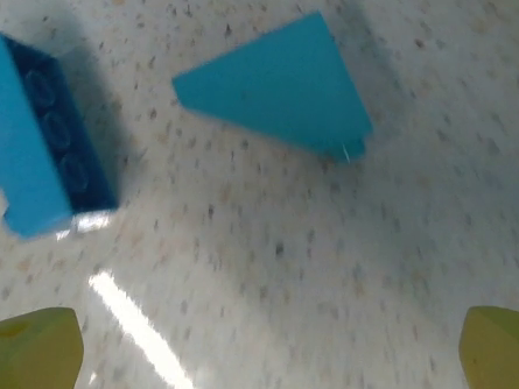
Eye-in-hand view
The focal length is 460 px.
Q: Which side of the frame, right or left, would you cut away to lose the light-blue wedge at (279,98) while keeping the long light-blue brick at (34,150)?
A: right
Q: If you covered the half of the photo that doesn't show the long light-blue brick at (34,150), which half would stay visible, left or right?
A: left
